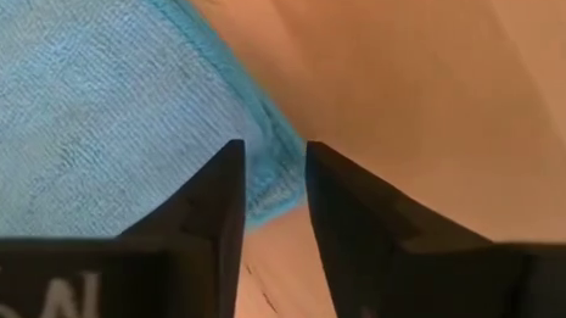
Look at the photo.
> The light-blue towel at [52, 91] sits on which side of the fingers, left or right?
left
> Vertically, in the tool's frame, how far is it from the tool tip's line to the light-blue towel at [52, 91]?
Offset is 14mm up.
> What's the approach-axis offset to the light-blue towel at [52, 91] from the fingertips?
Approx. 26mm.
